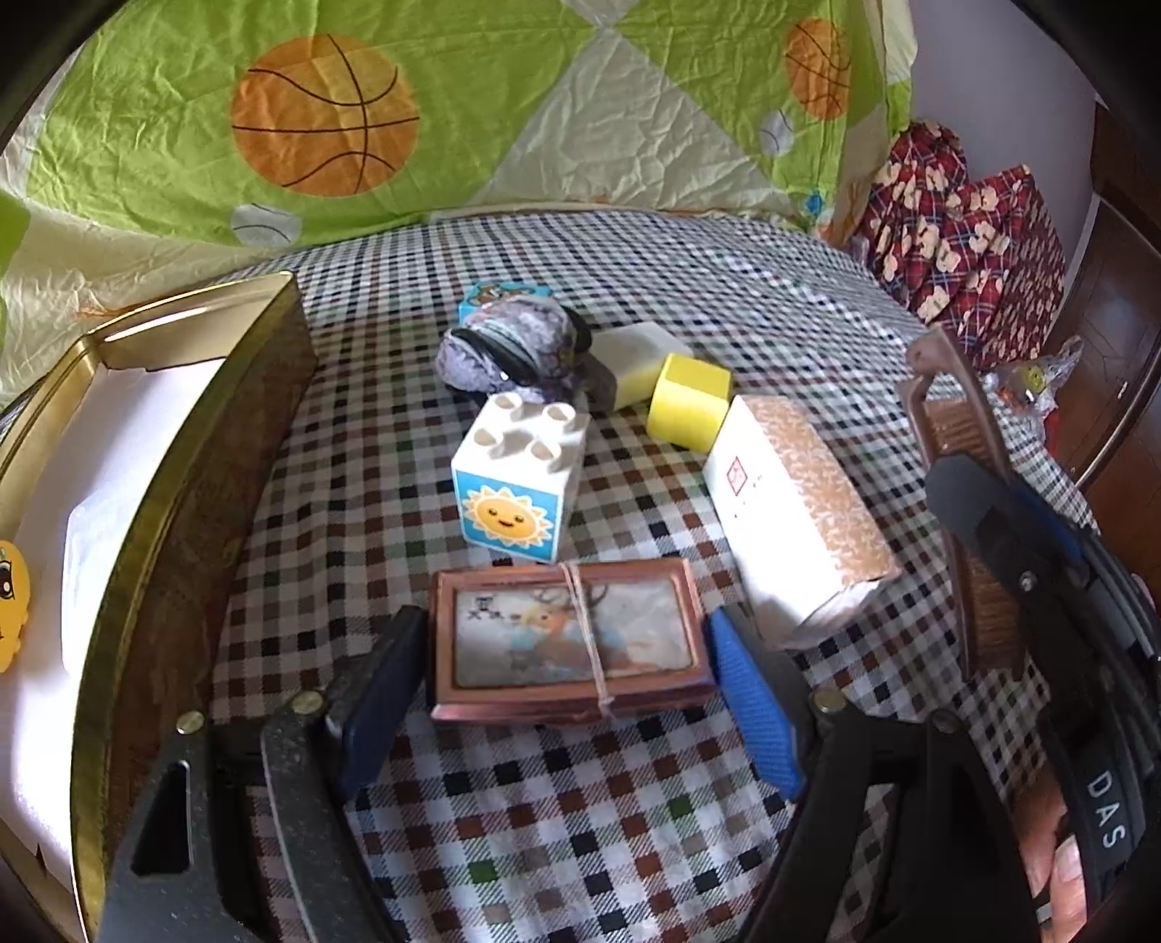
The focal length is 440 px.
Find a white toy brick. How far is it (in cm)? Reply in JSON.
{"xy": [519, 475], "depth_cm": 11.3}
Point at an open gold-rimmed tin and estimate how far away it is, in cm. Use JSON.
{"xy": [196, 471], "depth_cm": 10.1}
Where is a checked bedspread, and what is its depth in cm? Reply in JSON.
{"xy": [725, 290], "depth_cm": 30.0}
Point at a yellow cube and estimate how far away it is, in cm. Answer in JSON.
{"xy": [686, 410], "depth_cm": 16.5}
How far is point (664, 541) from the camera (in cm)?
14.9
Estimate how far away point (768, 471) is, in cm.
12.6
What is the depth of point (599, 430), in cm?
18.1
